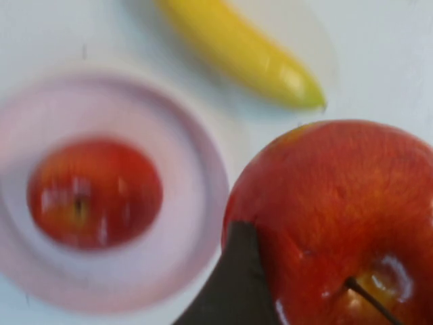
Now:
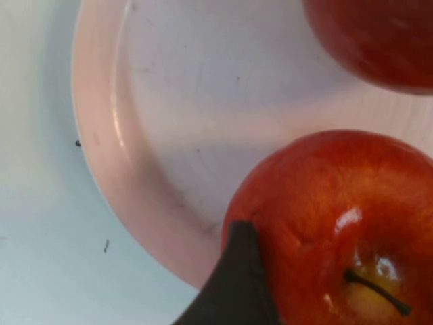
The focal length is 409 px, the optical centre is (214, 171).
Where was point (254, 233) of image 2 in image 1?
on the gripper
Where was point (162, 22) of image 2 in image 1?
[21, 180]
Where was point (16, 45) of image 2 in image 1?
out of view
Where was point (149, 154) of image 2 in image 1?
[34, 255]
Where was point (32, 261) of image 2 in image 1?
out of view
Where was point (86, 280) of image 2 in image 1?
out of view
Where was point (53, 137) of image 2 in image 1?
out of view
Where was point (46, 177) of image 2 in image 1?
out of view
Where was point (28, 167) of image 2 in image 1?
out of view
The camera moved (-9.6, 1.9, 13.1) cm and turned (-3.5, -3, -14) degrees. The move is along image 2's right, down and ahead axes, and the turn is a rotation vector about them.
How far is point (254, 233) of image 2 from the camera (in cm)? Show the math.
In image 1: it moves with the camera, so can't triangulate
Estimated depth ≈ 10.2 cm
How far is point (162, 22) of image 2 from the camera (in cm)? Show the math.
In image 1: (21, 180)
Lens distortion: small
Corrected for the turn = (21, 180) rotated by (3.5, 3, 14) degrees = (52, 112)
Shift in x = 52 − 162 = -110 px
Pixels from centre = 52 − 214 = -162 px
Depth = (focal length × move right − pixels from centre × move ahead) ÷ shift = (409 × (-9.6) − (-162) × 13.1) ÷ (-110) = (-3926.4 − (-2122.2)) ÷ (-110) = -1804.2 ÷ (-110) = 16.4 cm
